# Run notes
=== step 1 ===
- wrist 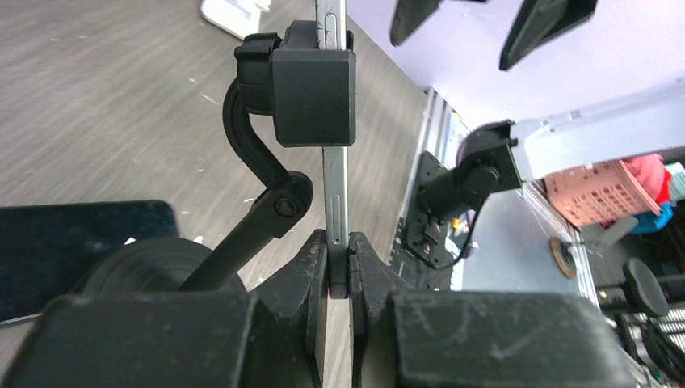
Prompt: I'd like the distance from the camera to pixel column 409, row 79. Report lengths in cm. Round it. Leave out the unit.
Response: 67

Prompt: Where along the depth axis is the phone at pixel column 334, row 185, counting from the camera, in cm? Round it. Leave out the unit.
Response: 11

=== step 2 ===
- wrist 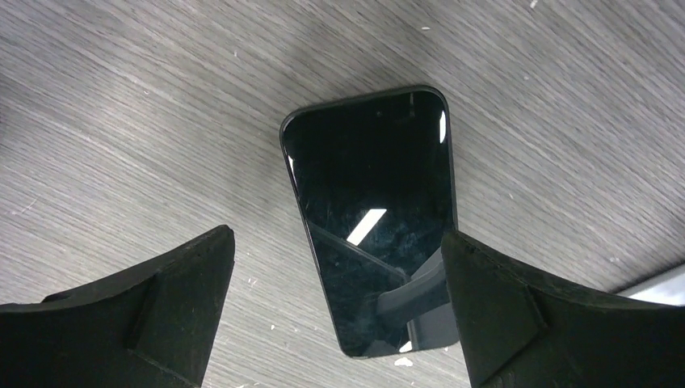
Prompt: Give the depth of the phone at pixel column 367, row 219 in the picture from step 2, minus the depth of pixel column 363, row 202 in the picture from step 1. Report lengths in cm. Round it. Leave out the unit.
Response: -27

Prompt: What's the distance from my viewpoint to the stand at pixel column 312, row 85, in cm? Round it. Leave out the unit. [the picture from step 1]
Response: 9

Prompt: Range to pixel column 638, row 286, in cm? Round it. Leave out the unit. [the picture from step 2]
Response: 19

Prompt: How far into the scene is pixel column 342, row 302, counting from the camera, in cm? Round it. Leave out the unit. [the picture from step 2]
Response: 19

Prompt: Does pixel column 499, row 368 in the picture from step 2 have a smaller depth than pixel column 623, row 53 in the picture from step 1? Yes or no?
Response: yes

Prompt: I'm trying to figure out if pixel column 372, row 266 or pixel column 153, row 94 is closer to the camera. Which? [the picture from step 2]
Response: pixel column 153, row 94

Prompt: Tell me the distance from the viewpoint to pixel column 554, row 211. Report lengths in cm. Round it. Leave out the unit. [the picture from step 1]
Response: 86

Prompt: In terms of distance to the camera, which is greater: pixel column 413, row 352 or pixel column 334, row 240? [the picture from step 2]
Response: pixel column 413, row 352

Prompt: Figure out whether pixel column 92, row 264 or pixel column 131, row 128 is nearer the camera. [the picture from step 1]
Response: pixel column 92, row 264

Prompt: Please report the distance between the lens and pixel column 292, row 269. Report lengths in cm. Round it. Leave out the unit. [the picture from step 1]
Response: 10

